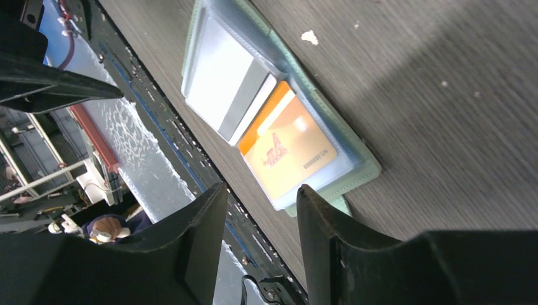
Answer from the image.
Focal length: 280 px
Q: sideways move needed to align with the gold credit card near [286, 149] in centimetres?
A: 1.7 cm to the right
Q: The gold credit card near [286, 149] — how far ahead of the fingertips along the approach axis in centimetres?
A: About 3.5 cm
